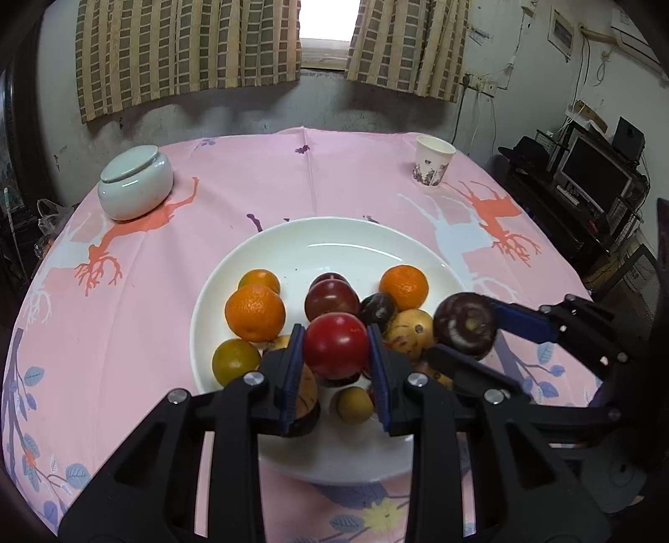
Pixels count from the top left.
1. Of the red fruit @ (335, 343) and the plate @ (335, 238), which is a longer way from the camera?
That would be the plate.
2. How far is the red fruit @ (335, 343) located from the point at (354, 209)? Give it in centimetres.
roughly 28.2 centimetres
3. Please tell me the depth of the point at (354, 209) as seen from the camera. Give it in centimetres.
About 35.8 centimetres.
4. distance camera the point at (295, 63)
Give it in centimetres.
The depth is 69.5 centimetres.
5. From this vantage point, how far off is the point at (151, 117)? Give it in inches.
It's roughly 27.4 inches from the lens.
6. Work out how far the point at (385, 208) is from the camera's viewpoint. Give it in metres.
It's 0.367 metres away.
